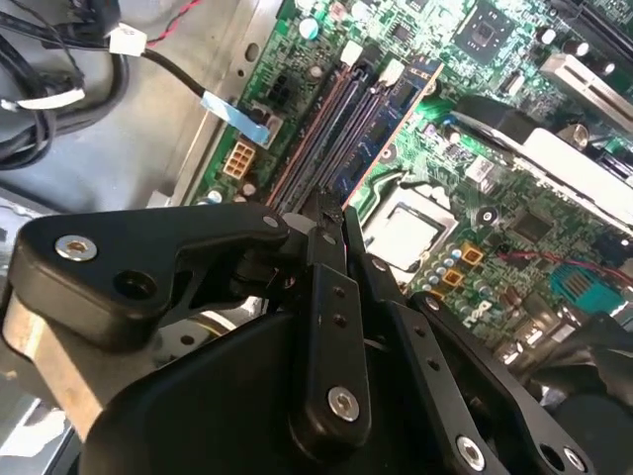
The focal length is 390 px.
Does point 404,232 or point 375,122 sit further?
point 404,232

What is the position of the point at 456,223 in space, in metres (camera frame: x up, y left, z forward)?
(0.008, -0.083, 0.229)

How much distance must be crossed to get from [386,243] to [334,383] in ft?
0.572

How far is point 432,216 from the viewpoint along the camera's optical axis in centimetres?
22.7

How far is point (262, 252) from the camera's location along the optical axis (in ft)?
0.347

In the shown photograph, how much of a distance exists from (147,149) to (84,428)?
0.192m

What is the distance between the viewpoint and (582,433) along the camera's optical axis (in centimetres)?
18.8

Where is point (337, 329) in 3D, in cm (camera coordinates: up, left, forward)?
(-1.9, -0.5, 8.1)

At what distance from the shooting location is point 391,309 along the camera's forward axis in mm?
99

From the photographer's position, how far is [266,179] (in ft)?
0.687

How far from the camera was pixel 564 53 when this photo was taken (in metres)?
0.185

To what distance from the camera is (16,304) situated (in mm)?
67

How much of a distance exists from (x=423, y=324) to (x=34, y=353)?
8.2 centimetres

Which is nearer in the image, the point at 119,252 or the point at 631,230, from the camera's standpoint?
the point at 119,252

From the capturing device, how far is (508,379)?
95 mm

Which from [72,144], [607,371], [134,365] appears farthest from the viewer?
[72,144]

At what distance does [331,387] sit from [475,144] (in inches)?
7.29

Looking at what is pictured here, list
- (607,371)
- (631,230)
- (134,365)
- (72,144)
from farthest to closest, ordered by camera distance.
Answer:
(72,144) → (607,371) → (631,230) → (134,365)

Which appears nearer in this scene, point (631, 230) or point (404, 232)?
point (631, 230)

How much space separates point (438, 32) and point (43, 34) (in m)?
0.178

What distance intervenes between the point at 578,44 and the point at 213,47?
17.8cm

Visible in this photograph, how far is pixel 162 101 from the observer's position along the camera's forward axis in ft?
0.696

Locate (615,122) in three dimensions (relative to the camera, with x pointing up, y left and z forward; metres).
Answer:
(0.058, -0.153, 0.197)
